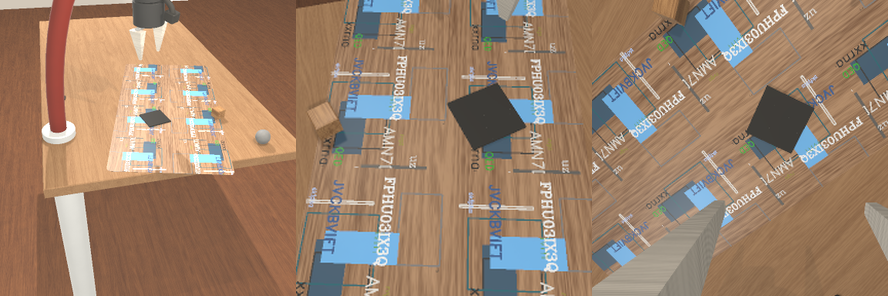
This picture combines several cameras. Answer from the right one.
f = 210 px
Which way is the cube @ (670, 5) from the fingertips, left or right, and how far? (Unit: m) Answer: 0.130 m to the left
How far is the cube @ (670, 5) in front of your fingers, counting only the direction they point? (Unit: m) Answer: 0.174 m
need the TCP aimed at the cube @ (670, 5), camera frame up or down? Answer: Up
